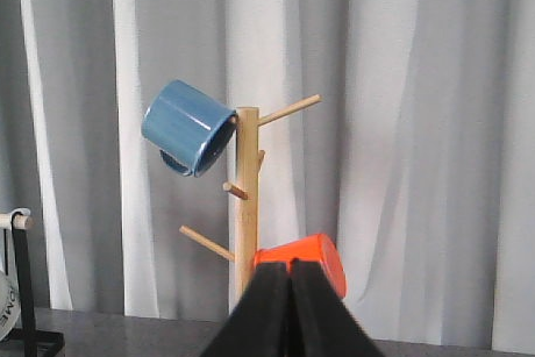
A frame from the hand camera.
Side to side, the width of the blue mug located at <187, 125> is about 8.2 cm.
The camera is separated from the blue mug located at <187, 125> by 54.0 cm.
